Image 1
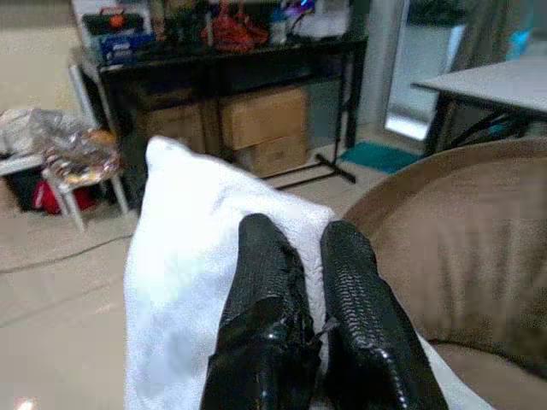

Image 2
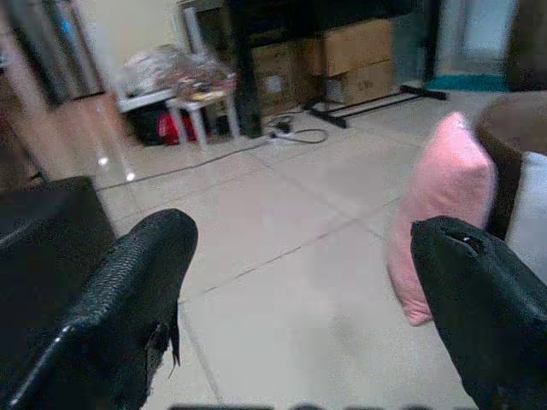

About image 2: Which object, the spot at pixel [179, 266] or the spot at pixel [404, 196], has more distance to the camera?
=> The spot at pixel [404, 196]
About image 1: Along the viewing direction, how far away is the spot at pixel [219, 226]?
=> 116mm
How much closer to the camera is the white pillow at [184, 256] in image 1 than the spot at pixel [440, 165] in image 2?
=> 492mm
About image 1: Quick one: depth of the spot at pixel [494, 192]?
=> 561mm
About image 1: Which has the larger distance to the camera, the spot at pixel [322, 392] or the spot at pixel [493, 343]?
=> The spot at pixel [493, 343]
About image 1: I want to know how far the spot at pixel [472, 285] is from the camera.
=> 581mm
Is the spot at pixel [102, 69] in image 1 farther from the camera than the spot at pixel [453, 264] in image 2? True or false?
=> True
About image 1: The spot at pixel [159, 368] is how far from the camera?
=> 105mm
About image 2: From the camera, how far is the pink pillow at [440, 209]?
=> 613mm
